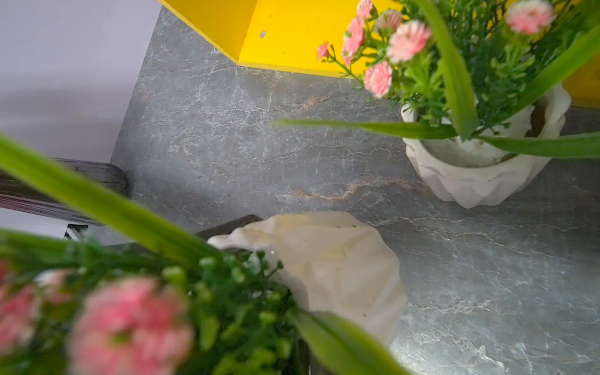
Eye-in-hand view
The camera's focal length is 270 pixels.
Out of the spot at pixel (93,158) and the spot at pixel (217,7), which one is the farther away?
spot at pixel (93,158)
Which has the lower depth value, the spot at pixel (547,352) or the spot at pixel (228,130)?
spot at pixel (547,352)
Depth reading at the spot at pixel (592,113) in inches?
7.1
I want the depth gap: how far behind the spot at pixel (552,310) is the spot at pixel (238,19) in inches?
7.6
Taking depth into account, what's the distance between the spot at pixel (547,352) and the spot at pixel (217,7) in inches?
17.1
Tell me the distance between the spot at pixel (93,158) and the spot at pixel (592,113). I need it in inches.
28.4
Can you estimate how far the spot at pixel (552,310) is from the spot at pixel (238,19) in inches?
16.6
